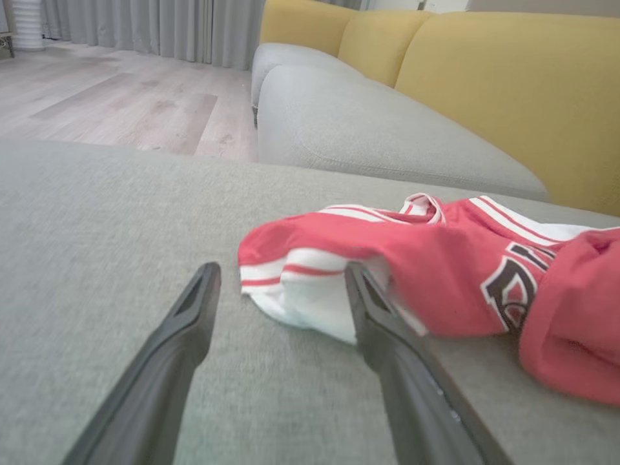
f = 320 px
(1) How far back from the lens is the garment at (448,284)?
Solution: 169 mm
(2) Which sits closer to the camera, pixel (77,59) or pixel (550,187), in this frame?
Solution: pixel (550,187)
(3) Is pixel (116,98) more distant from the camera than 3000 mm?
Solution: no
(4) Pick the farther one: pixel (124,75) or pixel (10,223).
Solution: pixel (124,75)
